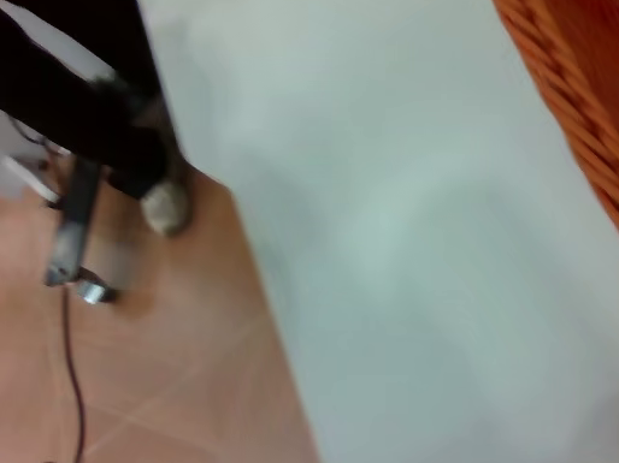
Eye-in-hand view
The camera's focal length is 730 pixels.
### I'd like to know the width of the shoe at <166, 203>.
~0.13 metres

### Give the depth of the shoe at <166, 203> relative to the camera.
~1.86 metres

